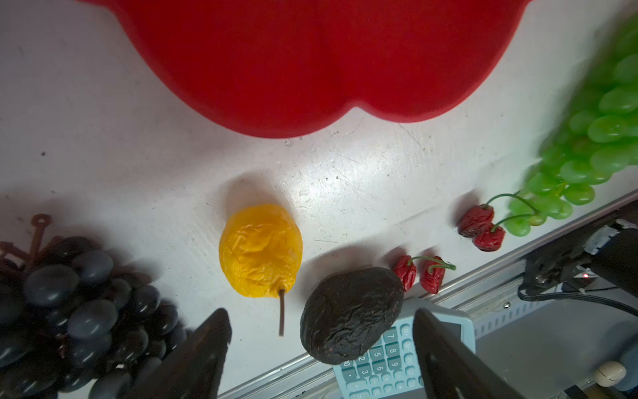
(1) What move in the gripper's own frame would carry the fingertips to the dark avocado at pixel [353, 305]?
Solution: right by 2.6 cm, down by 5.6 cm and forward by 5.3 cm
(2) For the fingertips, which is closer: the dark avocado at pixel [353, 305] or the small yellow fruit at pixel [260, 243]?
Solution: the small yellow fruit
